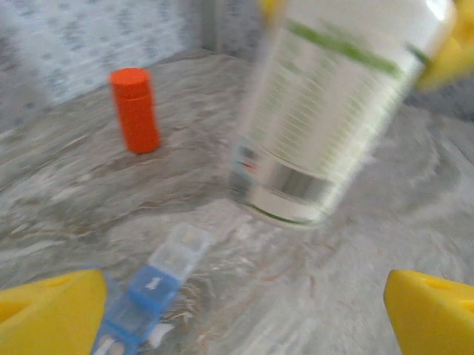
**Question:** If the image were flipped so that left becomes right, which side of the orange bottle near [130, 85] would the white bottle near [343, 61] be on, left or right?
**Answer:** left

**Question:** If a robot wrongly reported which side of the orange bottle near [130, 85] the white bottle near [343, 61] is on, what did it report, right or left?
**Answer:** left

